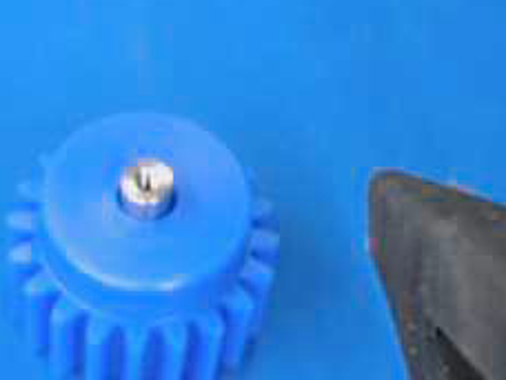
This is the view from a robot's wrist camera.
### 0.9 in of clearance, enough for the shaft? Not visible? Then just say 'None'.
Yes

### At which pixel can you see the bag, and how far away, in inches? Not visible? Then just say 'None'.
None

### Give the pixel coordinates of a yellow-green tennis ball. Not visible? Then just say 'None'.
None

